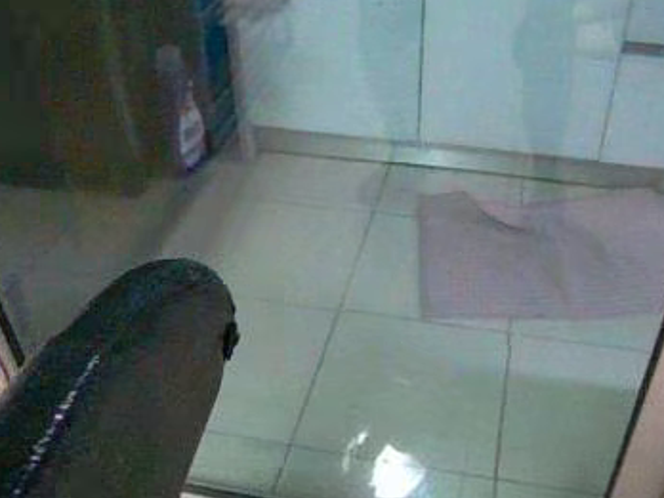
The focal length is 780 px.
Where along the depth axis is the spot at 166,290, counting from the camera? No need to be exact. About 9 centimeters
Can you measure the spot at 123,405 to the spot at 166,290? No need to be exact. About 2 centimeters
Is the spot at 123,405 nearer the camera than the spot at 460,437, or is it the reverse? The spot at 123,405
For the spot at 498,495 and the spot at 138,386, whose distance to the camera is larger? The spot at 498,495
depth from camera for the spot at 63,336
No need to be exact. About 8 centimeters
Tell me the distance from the viewpoint to the spot at 338,424. No need to be exact. About 85 centimeters
